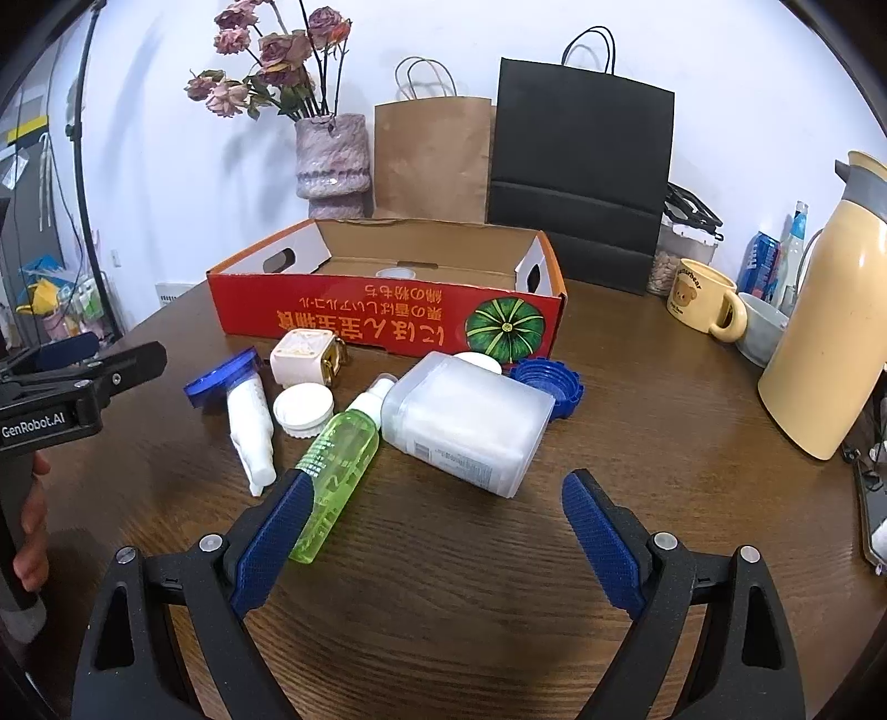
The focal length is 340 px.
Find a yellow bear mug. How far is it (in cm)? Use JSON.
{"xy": [704, 305], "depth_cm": 33.6}
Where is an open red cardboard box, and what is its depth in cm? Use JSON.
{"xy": [388, 322], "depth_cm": 25.9}
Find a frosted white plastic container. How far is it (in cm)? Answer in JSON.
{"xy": [466, 421], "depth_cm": 17.0}
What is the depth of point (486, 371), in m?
0.198
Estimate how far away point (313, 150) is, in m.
0.426
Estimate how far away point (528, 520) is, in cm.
16.3
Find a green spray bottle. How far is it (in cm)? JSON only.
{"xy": [339, 466], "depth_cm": 15.7}
